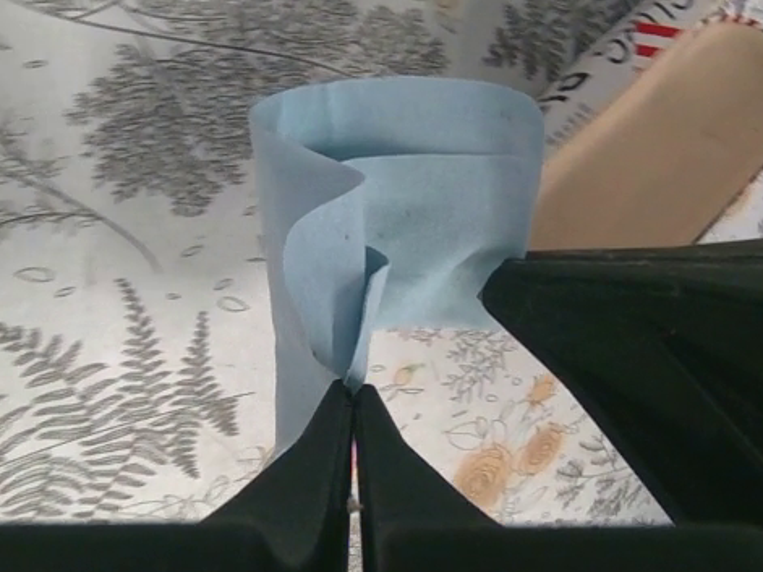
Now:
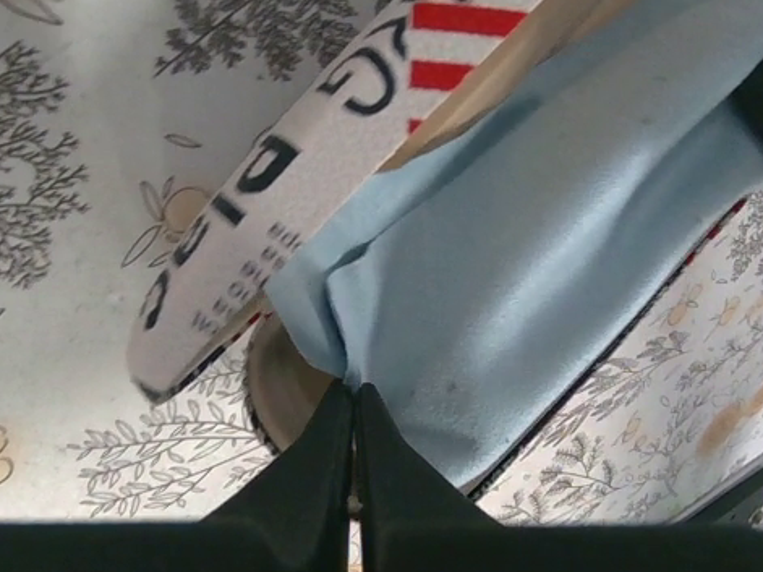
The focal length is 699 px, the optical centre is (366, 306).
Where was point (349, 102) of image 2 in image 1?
[611, 59]
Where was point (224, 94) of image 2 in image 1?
[504, 81]
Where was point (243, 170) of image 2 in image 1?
[562, 86]
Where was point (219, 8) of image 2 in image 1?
[511, 37]
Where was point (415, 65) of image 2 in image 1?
[637, 46]
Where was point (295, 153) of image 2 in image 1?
[589, 77]
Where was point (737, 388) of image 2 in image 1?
hidden
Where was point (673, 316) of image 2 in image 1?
hidden
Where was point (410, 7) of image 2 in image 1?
[634, 24]
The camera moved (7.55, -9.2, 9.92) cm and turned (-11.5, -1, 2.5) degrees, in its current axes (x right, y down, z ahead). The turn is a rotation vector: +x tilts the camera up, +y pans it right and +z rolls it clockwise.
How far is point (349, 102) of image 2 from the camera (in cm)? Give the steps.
Match in image 1: (611, 59)
Lens distortion: small
With the camera's turn undone = (611, 59) rotated by (11.5, 1, -2.5) degrees = (635, -128)
Parallax in x = 635 − 349 = 286 px
Pixels from centre = 635 − 366 = 269 px
Depth = (focal length × move right − pixels from centre × move ahead) / parallax = (699 × 7.55 − 269 × 9.92) / 286 = (5277.45 − 2668.48) / 286 = 2608.97 / 286 = 9.1 cm
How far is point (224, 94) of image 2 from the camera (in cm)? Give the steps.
Match in image 1: (504, 81)
Lens distortion: small
With the camera's turn undone = (504, 81) rotated by (11.5, 1, -2.5) degrees = (516, -95)
Parallax in x = 516 − 224 = 292 px
Pixels from centre = 516 − 366 = 150 px
Depth = (focal length × move right − pixels from centre × move ahead) / parallax = (699 × 7.55 − 150 × 9.92) / 292 = (5277.45 − 1488) / 292 = 3789.45 / 292 = 13.0 cm
